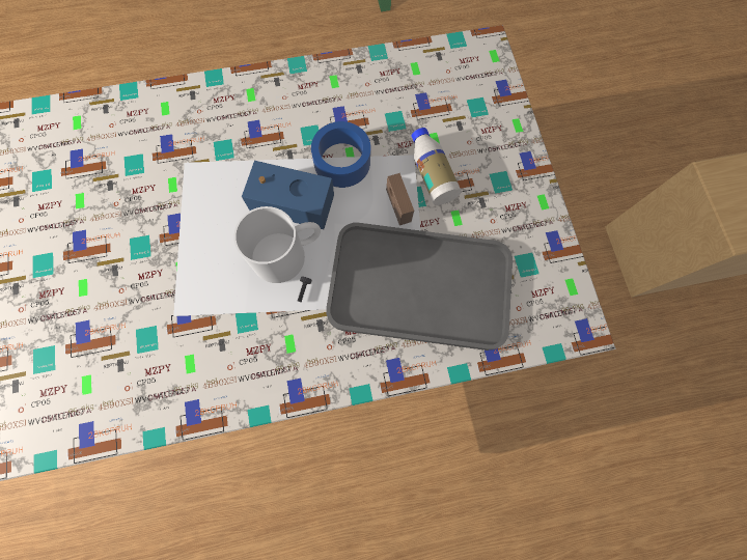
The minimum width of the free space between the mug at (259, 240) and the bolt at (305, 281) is 1.1 cm.
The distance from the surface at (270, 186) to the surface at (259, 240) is 9.4 cm.
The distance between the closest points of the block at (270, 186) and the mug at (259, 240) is 1.8 cm.
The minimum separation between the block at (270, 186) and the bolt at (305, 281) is 9.4 cm.
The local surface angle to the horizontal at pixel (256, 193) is 1 deg.
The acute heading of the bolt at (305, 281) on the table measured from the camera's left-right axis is 75 deg.
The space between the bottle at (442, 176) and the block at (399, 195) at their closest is 4.1 cm.
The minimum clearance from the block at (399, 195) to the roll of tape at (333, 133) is 4.5 cm.
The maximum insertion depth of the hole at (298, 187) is 0.6 cm.
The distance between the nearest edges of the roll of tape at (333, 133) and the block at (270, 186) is 1.5 cm.
